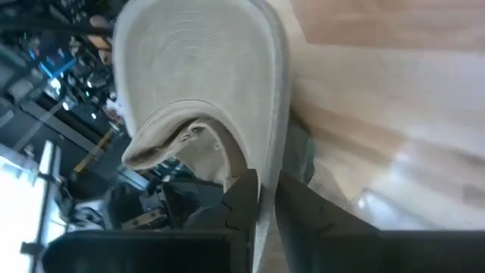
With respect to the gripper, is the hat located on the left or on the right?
Hmm, left.

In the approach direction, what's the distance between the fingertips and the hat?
6.0 centimetres.

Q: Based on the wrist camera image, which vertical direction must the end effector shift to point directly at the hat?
Up, toward the hat.

